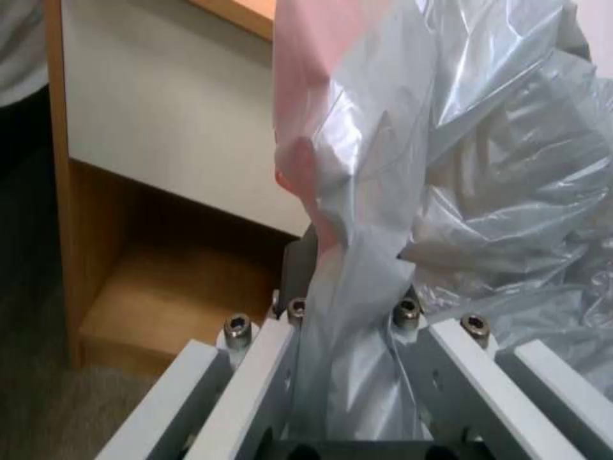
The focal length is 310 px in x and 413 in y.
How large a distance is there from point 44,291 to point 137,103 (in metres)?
0.40

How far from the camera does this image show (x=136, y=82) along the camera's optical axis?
10.70 inches

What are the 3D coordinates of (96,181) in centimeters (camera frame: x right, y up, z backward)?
(-25.3, 4.4, -37.4)

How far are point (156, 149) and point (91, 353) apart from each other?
0.30 metres

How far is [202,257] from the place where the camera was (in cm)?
58.3

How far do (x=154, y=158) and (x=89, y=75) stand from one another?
0.235 ft

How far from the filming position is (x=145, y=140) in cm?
29.4

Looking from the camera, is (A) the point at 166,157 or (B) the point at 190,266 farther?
(B) the point at 190,266

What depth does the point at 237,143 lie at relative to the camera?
0.30 m

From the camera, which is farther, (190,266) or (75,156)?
(190,266)

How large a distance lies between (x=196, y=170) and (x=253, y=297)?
0.29 metres

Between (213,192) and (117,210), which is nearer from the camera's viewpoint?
(213,192)

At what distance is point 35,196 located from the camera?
0.57m

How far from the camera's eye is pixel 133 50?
26.1 centimetres

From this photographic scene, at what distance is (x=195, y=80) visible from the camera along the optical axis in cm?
27.4

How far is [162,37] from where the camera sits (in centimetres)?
25.8

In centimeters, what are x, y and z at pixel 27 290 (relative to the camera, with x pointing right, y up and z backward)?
(-45.7, -7.5, -50.6)
